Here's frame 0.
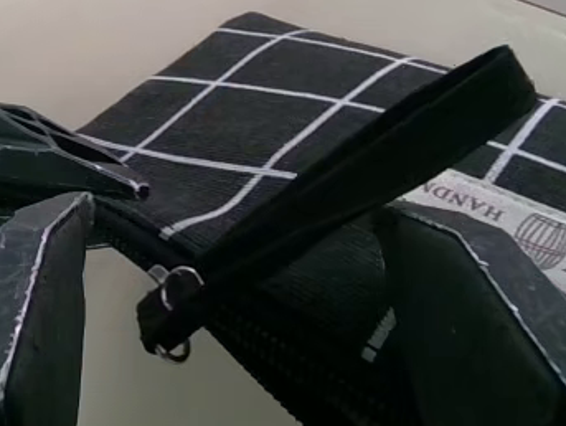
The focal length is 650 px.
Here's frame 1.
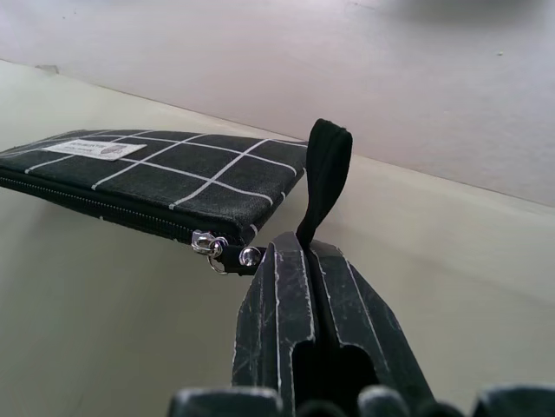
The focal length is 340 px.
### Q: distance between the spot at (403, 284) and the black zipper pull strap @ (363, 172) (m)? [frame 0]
0.021

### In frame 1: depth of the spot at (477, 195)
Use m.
0.198

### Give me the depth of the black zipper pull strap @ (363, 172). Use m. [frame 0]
0.093

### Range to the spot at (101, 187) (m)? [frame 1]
0.127

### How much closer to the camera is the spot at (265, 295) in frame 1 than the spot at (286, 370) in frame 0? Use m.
0.043

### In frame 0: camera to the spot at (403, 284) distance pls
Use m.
0.105

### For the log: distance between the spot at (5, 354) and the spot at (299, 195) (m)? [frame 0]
0.051

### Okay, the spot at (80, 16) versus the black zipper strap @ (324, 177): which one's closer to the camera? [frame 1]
black zipper strap @ (324, 177)

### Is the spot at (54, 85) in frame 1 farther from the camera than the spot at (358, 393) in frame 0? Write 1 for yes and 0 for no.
1

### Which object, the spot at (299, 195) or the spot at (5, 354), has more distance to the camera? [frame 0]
spot at (299, 195)

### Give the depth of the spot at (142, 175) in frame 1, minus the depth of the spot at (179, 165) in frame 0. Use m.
-0.035

